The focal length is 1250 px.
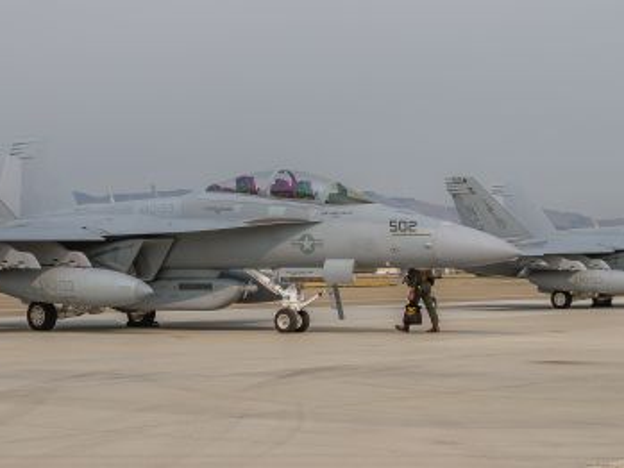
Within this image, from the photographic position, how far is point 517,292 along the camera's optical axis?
2096 inches

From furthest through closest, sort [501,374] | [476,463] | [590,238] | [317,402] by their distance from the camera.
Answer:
1. [590,238]
2. [501,374]
3. [317,402]
4. [476,463]

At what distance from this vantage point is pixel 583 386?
1082 centimetres

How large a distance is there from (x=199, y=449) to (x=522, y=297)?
126 feet

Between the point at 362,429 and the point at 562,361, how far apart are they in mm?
6116

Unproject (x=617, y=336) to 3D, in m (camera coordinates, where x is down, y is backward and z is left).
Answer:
(1.57, -18.86, -4.66)

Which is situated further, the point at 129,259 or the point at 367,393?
the point at 129,259

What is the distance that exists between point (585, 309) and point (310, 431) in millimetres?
24320

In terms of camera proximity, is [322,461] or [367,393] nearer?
[322,461]

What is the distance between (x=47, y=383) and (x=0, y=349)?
5428mm

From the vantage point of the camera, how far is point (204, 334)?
65.1ft

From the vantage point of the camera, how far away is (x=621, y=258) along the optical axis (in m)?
33.5

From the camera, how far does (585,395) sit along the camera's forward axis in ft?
33.1

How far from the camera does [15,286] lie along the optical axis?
68.3 feet

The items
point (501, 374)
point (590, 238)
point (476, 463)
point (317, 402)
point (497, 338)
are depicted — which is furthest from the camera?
point (590, 238)

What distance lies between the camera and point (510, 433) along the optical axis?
26.0 feet

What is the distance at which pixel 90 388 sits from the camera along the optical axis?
10802mm

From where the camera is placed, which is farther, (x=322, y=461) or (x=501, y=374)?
(x=501, y=374)

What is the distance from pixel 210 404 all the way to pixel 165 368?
3421 mm

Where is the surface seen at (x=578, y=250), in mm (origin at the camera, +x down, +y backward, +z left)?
(437, -31869, -6850)

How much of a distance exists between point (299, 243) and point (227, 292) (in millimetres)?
1410

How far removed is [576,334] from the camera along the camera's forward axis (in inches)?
764

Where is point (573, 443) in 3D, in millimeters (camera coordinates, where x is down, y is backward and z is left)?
(1260, -7436, -1566)
